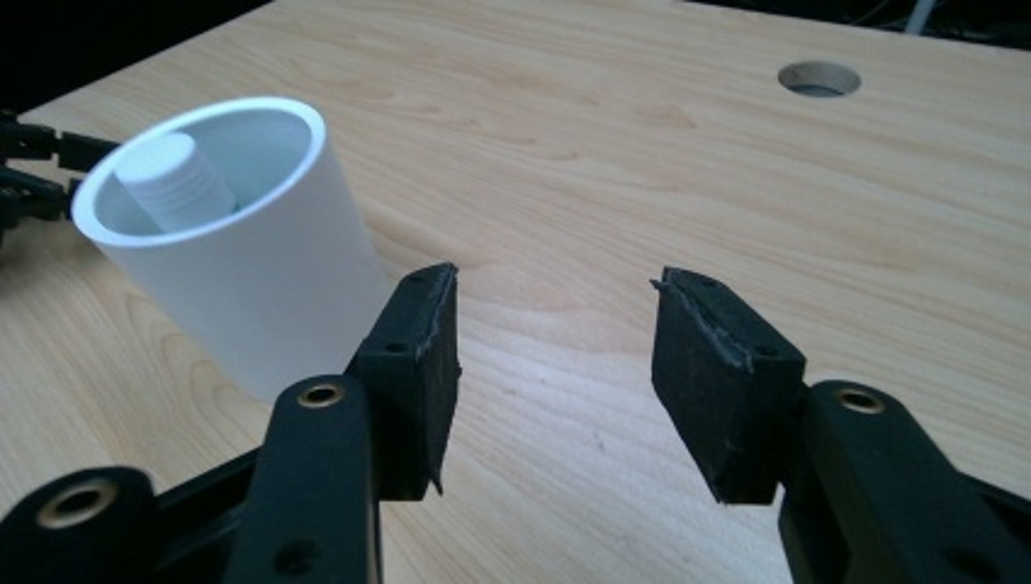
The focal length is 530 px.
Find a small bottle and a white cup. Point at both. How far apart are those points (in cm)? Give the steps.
Small bottle: pixel (166, 173), depth ~ 16.1 cm
White cup: pixel (263, 278), depth ~ 17.6 cm
Difference across the image ~ 3.9 cm
Depth difference = 17.6 - 16.1 = 1.5 cm
Distance = sqrt(difference across the image**2 + depth difference**2) = sqrt(3.9**2 + 1.5**2) = 4.2 cm
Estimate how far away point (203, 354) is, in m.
0.250
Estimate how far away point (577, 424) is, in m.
0.204
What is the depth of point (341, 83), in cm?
42.7
